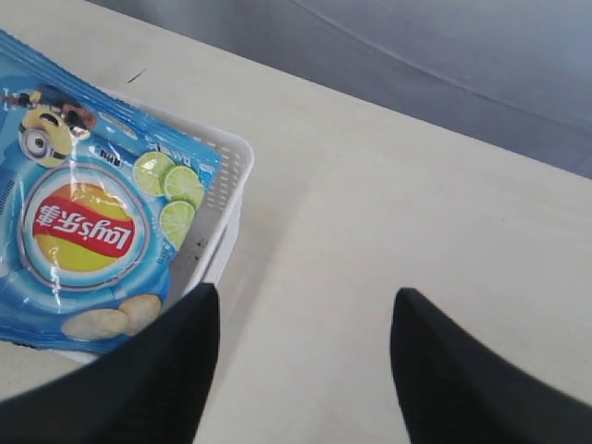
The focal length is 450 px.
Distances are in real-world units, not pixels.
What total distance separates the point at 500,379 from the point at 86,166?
184mm

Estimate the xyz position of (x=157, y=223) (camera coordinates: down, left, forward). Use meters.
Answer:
(0.009, 0.065, 0.217)

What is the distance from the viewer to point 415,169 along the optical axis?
39.6cm

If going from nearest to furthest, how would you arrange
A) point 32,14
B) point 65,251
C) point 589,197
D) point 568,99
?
point 65,251 → point 589,197 → point 32,14 → point 568,99

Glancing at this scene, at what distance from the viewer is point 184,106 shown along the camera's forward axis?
0.41 m

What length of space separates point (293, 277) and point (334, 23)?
0.41 m

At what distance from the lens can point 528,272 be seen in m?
0.35

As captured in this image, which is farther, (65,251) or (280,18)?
(280,18)

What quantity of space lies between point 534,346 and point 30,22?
0.53 m

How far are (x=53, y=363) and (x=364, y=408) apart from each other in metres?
0.20

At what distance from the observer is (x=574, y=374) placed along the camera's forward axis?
0.31 meters

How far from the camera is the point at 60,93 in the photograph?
0.651ft

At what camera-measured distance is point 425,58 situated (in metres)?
0.59

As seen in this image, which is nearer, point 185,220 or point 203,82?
point 185,220

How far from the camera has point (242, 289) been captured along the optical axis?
0.33 metres

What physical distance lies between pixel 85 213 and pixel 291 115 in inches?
9.85

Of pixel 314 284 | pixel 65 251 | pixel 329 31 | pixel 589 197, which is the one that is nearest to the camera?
pixel 65 251

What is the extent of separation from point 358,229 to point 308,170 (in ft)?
0.22

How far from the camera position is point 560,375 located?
1.026 ft

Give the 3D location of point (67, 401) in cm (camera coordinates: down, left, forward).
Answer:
(2.7, 3.1, 6.4)

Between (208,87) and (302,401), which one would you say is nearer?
(302,401)

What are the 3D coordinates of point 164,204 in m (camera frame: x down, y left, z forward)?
(0.001, 0.063, 0.221)

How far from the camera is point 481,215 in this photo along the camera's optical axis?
0.38m
